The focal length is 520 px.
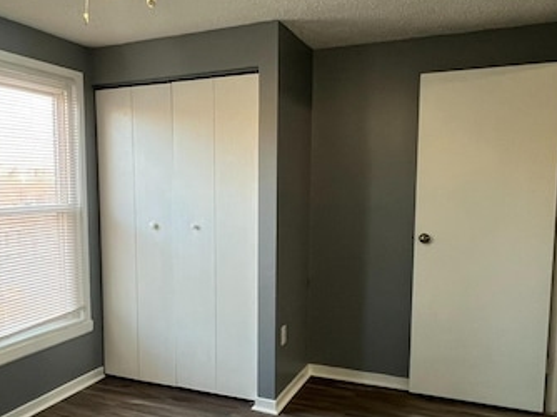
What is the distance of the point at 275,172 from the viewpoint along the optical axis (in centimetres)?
297

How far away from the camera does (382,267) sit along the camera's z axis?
11.4ft

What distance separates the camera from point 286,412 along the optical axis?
9.94ft

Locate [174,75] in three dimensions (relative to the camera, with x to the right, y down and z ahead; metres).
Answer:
(-0.64, -0.79, 3.17)

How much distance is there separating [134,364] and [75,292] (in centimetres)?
63

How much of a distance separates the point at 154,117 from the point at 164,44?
0.44m

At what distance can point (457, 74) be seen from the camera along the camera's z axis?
10.6 feet

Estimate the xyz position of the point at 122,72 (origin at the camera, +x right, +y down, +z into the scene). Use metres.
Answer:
(-1.00, -0.85, 3.29)

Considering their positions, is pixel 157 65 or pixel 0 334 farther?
pixel 157 65

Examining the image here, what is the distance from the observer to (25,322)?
2.86 meters

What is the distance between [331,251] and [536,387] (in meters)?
1.43

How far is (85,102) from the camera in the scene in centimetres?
330

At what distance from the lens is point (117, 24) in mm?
2871

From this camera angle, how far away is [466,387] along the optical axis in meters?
3.26

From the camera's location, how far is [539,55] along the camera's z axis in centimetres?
317

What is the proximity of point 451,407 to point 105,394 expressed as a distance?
2.13 m

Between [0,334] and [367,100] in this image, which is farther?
[367,100]

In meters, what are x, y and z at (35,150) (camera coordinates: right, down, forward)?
(-1.42, -0.33, 2.95)

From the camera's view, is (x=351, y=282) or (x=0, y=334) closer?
(x=0, y=334)

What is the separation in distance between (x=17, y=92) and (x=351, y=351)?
262 cm

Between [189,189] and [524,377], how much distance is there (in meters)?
2.26
